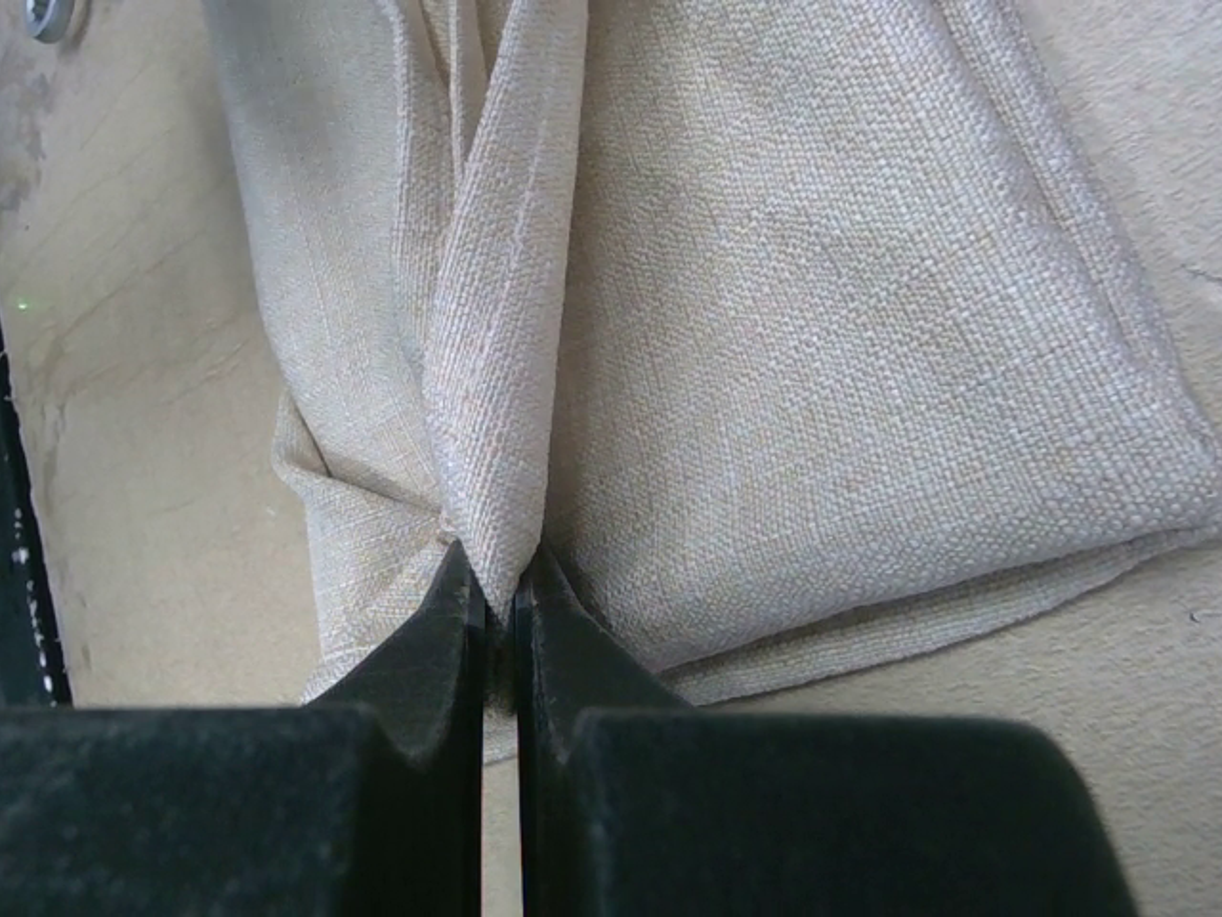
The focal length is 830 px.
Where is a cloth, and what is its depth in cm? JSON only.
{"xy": [713, 316], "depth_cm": 12.7}
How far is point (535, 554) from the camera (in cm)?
13.1
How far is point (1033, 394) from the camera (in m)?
0.099
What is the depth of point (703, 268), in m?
0.129
